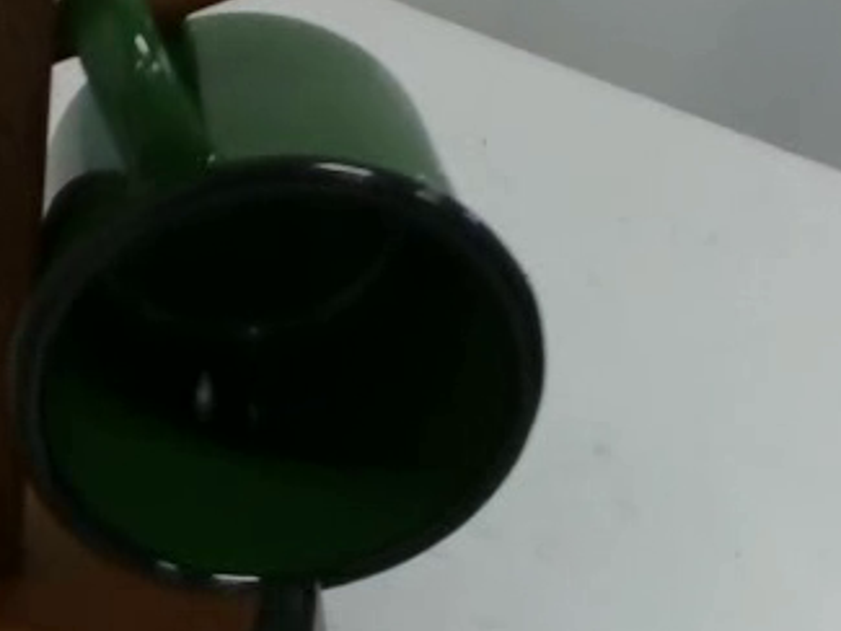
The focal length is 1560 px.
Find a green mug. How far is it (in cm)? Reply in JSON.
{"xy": [280, 347], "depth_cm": 32.9}
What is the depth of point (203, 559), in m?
0.278
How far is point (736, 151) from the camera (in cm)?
54.8
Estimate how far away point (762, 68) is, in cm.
94.0
